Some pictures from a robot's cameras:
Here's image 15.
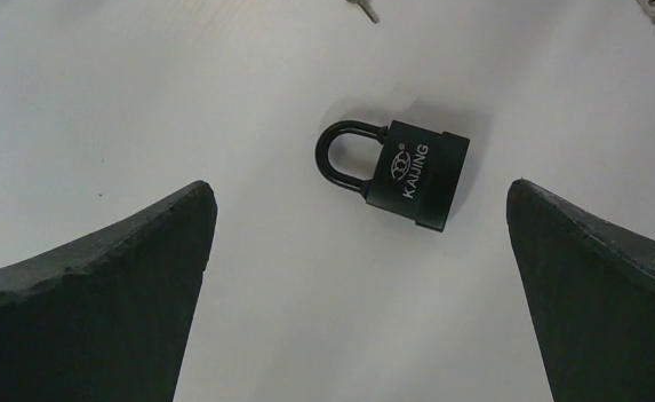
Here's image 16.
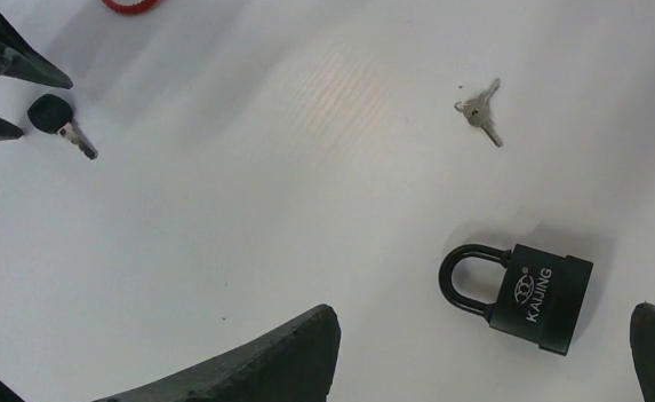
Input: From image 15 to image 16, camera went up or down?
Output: Up.
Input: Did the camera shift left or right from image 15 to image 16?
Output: Left.
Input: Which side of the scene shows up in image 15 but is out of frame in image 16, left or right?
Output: Right.
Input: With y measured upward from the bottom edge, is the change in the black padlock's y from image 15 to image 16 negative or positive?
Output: Negative.
